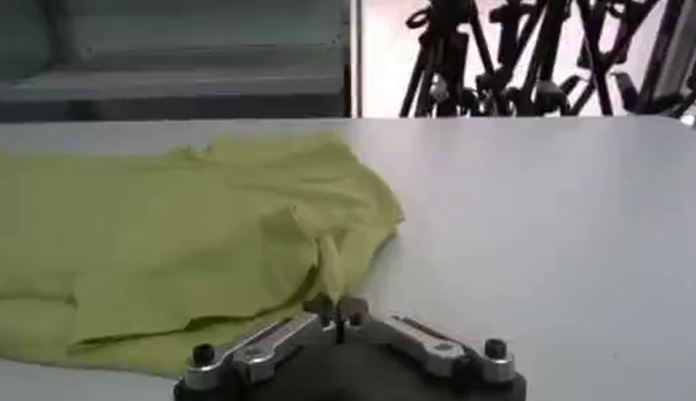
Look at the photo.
Prompt: What distance is the T-shirt near (x=133, y=227) from the camera at? (in cm) Digits only.
Response: 35.2

Prompt: What is the distance between pixel (x=6, y=85) and the T-shirt near (x=133, y=227), measured point to point? (in cm) Digits only.
Response: 110.7

Prompt: Does the camera see pixel (x=77, y=136) from a shorter distance than pixel (x=431, y=259)?
Response: no

Prompt: Which is the more distant of pixel (x=138, y=311) and pixel (x=472, y=20)?
Response: pixel (x=472, y=20)

Prompt: Depth of pixel (x=6, y=85) from the viewer? (in cm) Digits only.
Response: 112.1

